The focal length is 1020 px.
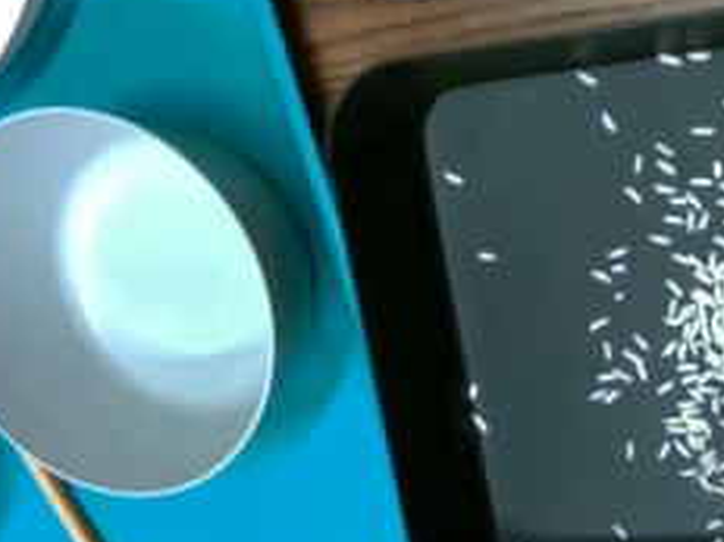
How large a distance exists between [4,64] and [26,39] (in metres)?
0.013

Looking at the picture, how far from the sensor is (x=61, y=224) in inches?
14.54

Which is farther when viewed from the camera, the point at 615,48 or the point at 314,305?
the point at 314,305

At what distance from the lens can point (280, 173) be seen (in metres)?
0.341

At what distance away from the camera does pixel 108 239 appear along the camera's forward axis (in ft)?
1.213

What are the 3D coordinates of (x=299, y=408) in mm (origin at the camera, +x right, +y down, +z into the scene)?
(-19, 48, 360)

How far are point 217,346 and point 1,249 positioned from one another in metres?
0.073

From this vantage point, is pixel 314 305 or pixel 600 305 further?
pixel 314 305

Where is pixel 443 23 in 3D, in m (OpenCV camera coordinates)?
(0.025, -0.073, 0.308)

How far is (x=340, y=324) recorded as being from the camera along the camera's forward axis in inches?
13.55

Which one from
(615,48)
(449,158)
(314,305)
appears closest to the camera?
(615,48)

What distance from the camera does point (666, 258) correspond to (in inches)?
11.33

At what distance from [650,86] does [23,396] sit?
8.83 inches

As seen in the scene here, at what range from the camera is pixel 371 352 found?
0.297 m

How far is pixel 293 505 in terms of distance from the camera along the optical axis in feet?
1.222

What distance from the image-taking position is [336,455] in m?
0.358

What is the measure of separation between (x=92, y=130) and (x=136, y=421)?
3.82 inches

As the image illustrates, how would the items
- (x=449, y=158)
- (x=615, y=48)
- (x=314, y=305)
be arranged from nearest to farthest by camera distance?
1. (x=615, y=48)
2. (x=449, y=158)
3. (x=314, y=305)

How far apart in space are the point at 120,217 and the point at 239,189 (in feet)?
0.209

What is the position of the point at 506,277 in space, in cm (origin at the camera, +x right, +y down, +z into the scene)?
(4.5, 0.2, 31.3)

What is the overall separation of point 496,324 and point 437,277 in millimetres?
24

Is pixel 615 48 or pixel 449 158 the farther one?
pixel 449 158

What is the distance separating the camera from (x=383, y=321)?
304mm
